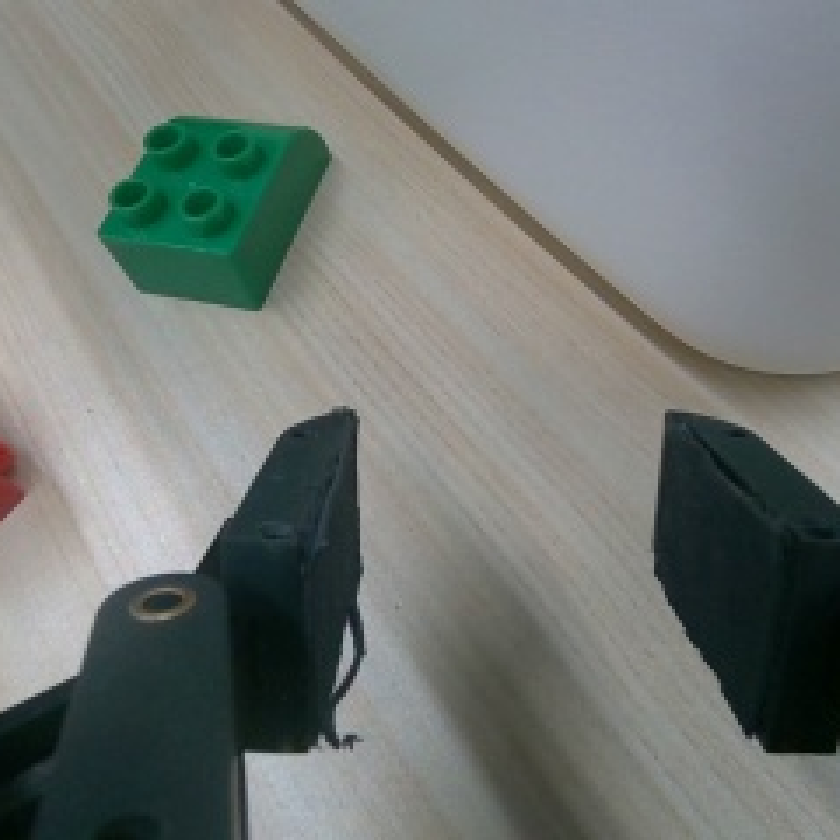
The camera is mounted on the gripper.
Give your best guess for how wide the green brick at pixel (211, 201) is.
36 millimetres.

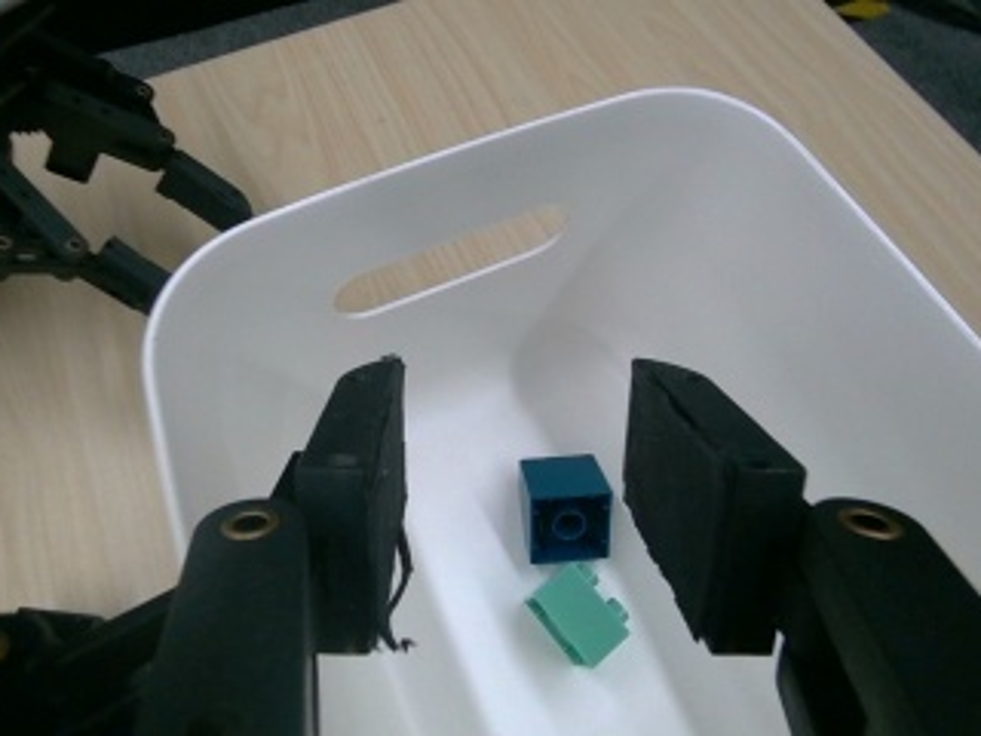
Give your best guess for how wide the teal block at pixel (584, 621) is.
21 millimetres.

